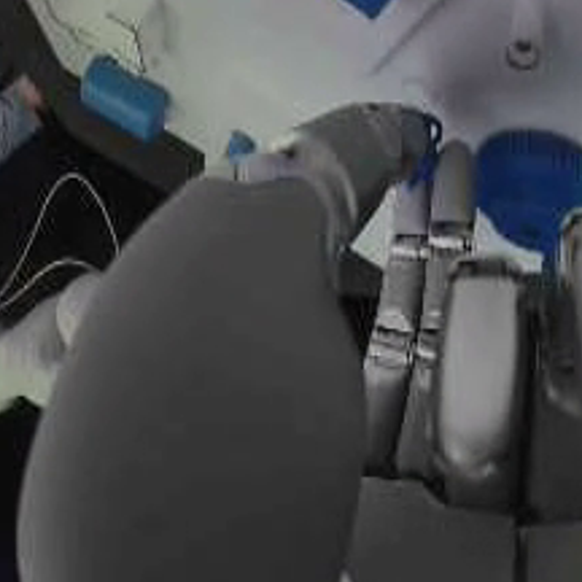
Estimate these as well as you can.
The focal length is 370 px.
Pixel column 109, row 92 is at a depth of 22.7 centimetres.
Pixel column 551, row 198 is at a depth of 11.1 centimetres.
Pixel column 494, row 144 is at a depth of 12.3 centimetres.
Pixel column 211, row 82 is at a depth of 20.0 centimetres.
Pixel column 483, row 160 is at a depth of 13.0 centimetres.
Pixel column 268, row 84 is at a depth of 17.4 centimetres.
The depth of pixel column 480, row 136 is 12.8 centimetres.
